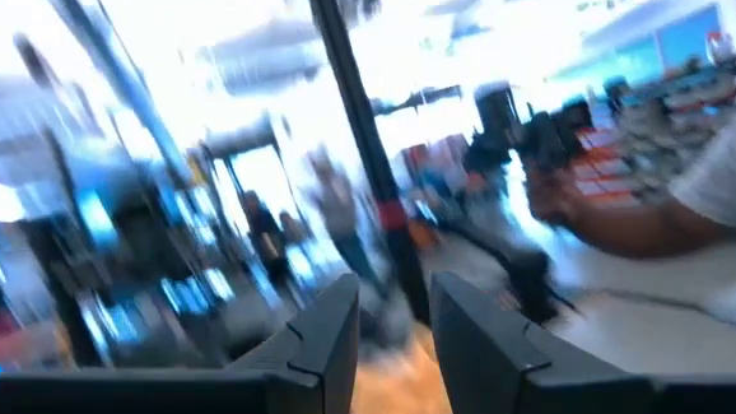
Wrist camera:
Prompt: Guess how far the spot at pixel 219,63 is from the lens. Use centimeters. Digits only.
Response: 318.2

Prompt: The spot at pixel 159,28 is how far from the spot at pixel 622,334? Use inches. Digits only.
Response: 138.6

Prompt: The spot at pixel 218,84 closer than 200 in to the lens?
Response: yep

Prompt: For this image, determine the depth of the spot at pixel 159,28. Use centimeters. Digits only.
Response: 295.4

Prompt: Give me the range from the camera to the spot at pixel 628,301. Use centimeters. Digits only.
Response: 244.9

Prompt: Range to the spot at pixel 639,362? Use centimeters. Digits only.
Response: 186.6

